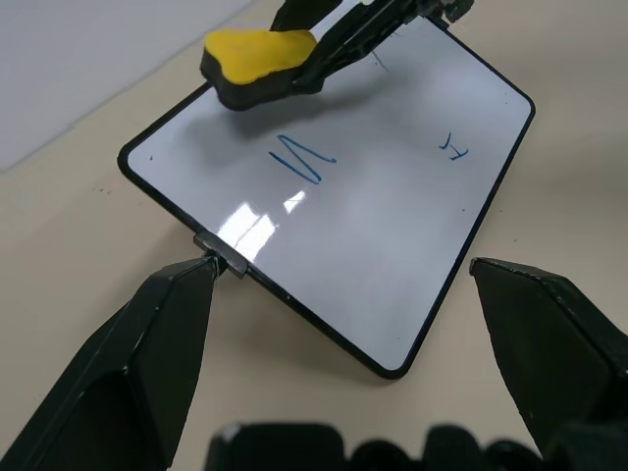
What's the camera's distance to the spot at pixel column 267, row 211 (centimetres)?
20.2
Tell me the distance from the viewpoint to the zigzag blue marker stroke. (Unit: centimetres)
21.8
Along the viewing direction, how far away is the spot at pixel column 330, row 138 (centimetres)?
22.9
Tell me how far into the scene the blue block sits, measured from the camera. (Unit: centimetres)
not found
